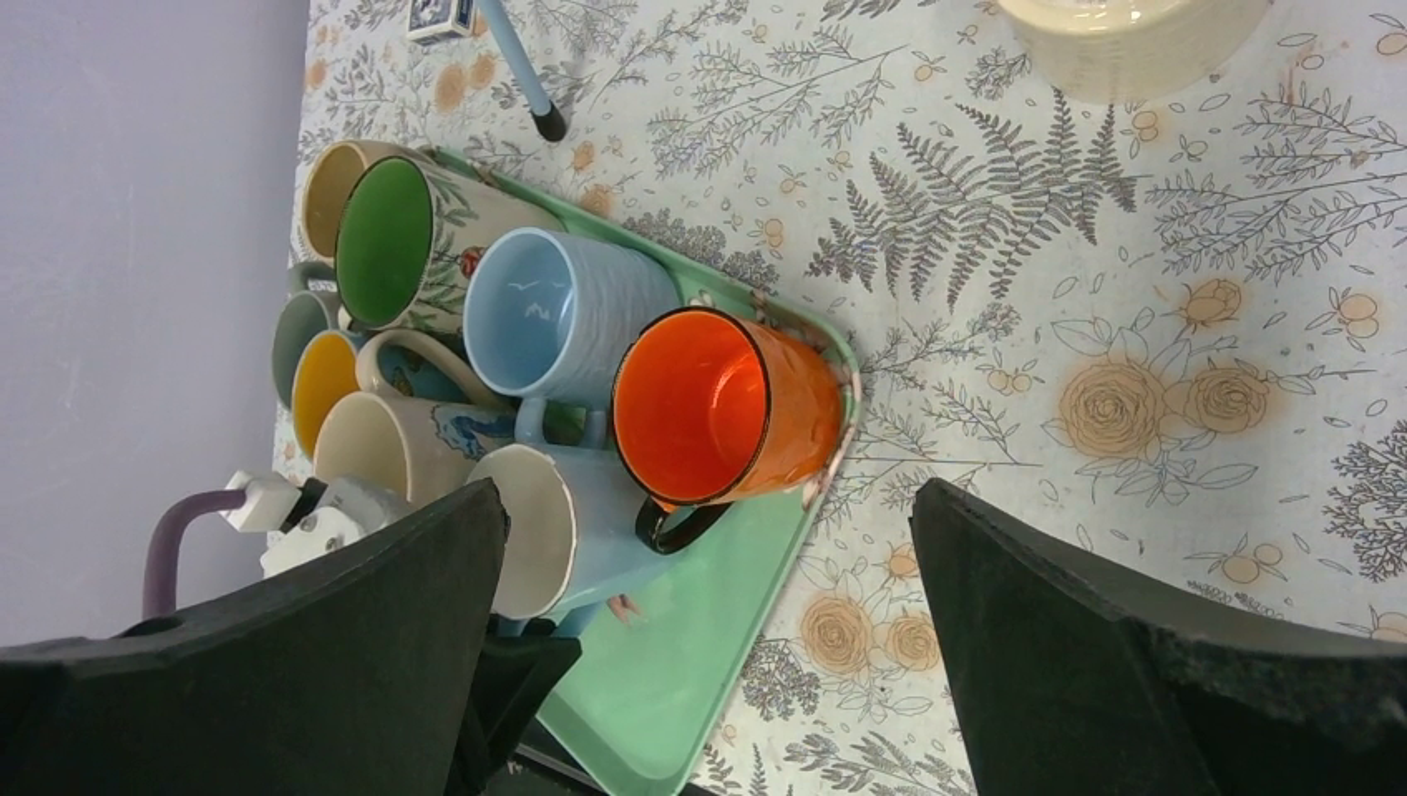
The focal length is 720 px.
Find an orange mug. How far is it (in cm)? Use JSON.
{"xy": [722, 407], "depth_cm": 39.9}
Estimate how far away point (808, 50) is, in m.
0.396
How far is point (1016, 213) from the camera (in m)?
0.331
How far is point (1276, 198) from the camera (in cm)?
27.8
